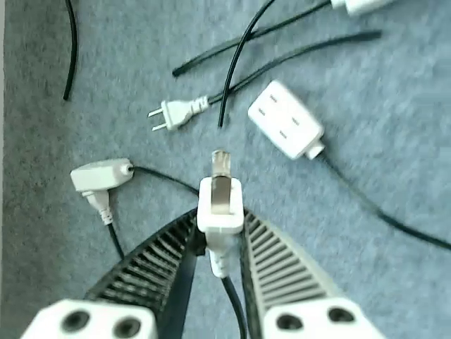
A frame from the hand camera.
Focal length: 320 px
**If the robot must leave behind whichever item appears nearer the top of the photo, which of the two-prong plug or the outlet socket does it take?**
the two-prong plug

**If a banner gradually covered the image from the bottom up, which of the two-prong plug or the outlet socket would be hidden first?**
the two-prong plug

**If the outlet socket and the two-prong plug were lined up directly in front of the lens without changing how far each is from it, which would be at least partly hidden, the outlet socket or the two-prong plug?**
the outlet socket

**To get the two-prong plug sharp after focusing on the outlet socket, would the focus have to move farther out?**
no

